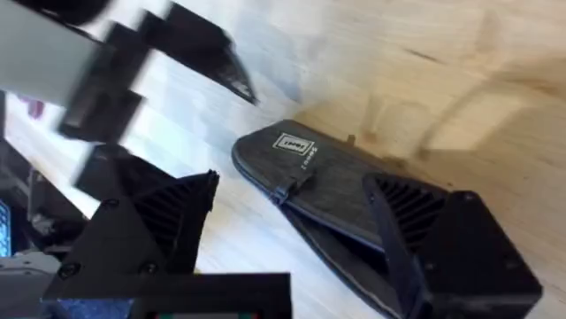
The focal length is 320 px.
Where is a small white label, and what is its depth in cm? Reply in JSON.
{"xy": [289, 143], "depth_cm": 31.6}
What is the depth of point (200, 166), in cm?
43.5
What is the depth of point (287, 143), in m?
0.316
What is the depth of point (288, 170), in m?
0.277
